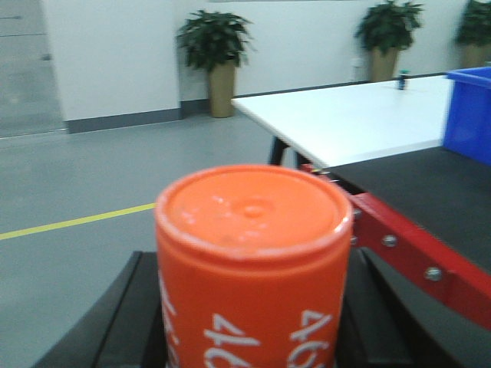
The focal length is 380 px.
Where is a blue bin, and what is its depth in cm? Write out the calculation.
Location: (468, 111)
Endpoints: (466, 69), (466, 156)
Size in the image = 156 - 69 = 87 px
True size ≈ 19.2 cm
Distance from the camera = focal length * true size / size in the image = 380 * 19.2 / 87 = 83.9 cm
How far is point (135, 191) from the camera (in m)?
2.67
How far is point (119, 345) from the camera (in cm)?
7.5
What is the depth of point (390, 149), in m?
0.93
